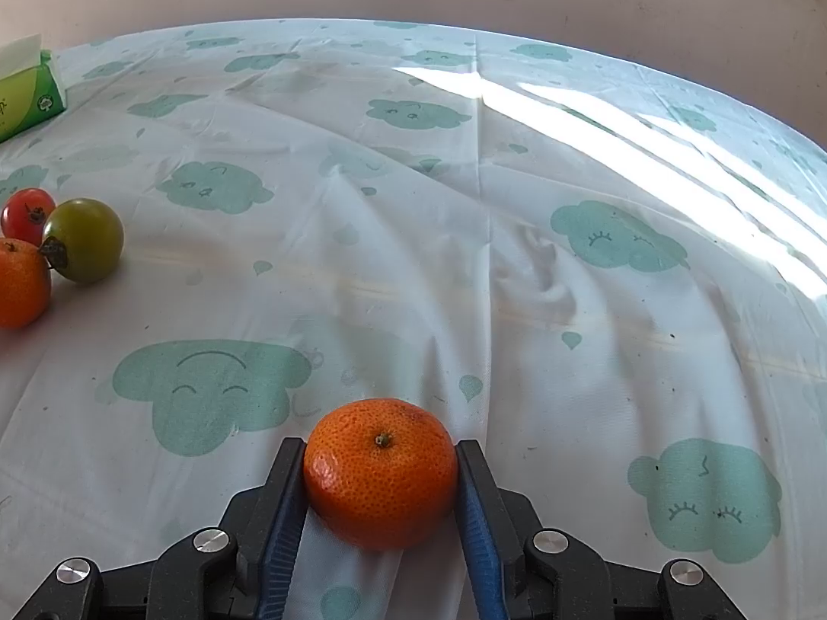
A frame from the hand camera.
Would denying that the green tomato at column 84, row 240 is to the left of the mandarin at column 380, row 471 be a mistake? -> yes
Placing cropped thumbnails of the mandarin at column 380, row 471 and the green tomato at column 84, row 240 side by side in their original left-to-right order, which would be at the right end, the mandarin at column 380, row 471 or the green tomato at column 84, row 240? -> the mandarin
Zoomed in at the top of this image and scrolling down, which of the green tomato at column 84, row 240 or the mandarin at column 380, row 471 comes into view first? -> the green tomato
